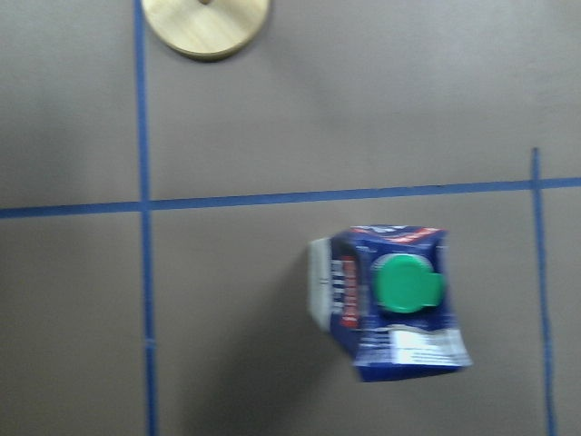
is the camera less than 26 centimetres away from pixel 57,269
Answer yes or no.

no

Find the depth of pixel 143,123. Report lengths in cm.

about 42.0 centimetres

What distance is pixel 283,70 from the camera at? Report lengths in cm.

about 43.0 centimetres

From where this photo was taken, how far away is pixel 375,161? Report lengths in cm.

about 43.1 centimetres

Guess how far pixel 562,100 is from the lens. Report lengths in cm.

about 44.4 centimetres

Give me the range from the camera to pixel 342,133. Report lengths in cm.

about 43.0 centimetres

